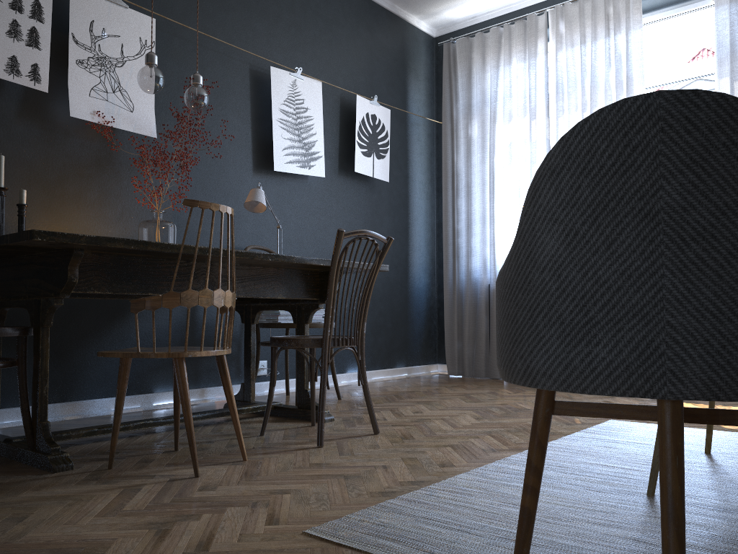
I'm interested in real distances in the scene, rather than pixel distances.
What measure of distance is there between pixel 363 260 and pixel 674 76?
2572 mm

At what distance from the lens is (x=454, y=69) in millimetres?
5327

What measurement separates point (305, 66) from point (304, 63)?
15mm

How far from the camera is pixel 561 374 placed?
42.1 inches

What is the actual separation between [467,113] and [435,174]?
62 cm

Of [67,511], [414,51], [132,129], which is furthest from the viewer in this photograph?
[414,51]

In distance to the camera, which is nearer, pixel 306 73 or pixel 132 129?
pixel 132 129

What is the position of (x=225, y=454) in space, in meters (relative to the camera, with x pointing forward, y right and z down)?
(2.25, -0.51, 0.59)

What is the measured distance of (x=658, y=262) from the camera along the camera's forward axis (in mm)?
963

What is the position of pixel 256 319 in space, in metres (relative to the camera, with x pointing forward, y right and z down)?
(3.27, -0.58, 0.16)

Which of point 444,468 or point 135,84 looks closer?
point 444,468

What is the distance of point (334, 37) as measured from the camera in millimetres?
4628

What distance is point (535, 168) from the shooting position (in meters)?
4.79

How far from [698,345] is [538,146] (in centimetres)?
413

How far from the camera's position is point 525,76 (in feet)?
16.1

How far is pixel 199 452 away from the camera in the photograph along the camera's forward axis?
7.47 ft

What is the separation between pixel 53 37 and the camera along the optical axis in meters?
3.06

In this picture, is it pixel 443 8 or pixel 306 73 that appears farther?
pixel 443 8

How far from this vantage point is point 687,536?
1.39m

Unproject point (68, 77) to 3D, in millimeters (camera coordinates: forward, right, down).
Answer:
(3019, -1418, -990)

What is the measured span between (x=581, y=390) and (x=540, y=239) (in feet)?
0.86

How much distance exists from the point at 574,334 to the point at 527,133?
415cm

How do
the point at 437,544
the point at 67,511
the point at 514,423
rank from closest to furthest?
the point at 437,544
the point at 67,511
the point at 514,423
